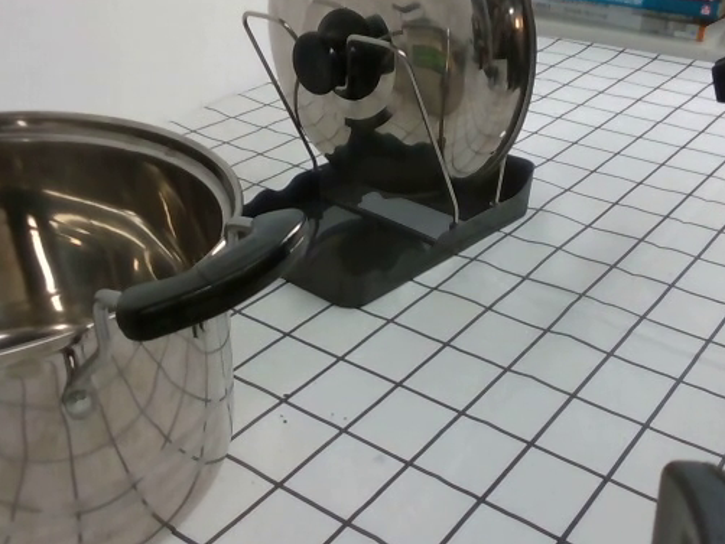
Prompt: distance camera the spot at pixel [97, 429]
Response: 30.7cm

Prompt: The spot at pixel [514, 407] is how far from the camera?
Response: 45.1cm

Prompt: Camera distance of the spot at pixel [555, 170]?
Response: 71.8cm

Prompt: Could you work out the distance between the spot at pixel [400, 155] and the spot at pixel [514, 407]?
Response: 19.7cm

Prompt: How far does the camera sit from the spot at pixel [400, 155]?
Response: 57.0cm

